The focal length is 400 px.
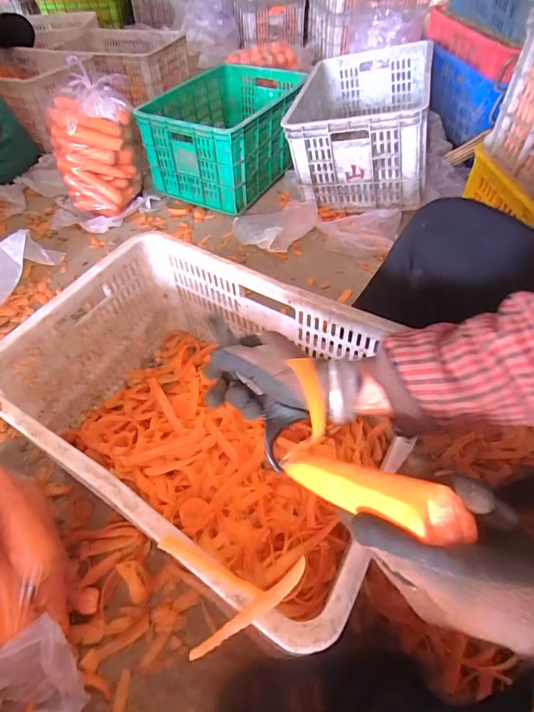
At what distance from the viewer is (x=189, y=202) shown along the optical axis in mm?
1172

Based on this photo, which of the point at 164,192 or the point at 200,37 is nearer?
the point at 164,192

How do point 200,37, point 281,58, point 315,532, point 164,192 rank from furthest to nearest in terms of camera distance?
point 200,37
point 281,58
point 164,192
point 315,532

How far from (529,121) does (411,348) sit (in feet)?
1.997

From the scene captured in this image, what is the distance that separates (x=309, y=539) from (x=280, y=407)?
0.248 meters

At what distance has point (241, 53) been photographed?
1416 millimetres

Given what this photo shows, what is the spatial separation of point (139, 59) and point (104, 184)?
692 millimetres

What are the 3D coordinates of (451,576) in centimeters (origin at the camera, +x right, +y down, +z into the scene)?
(10.9, 12.5, 27.2)

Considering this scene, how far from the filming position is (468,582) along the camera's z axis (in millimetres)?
269

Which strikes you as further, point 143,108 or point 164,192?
point 164,192

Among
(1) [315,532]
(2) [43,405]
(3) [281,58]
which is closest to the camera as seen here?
(1) [315,532]

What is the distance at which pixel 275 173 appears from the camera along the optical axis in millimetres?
1220

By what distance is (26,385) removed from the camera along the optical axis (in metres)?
0.609

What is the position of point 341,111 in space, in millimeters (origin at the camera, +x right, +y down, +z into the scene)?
(256, -848, 1267)

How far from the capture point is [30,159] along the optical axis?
4.248 ft

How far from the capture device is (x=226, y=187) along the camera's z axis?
3.483 feet

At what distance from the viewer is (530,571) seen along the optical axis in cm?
27.3

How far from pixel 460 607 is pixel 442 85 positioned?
57.67 inches

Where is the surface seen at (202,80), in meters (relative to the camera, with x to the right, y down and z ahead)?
(-0.212, -0.907, 1.173)

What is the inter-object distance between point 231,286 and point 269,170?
0.723m

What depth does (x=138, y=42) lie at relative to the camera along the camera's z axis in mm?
1636

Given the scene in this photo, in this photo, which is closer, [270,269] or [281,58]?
[270,269]

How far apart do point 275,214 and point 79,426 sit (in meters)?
0.741
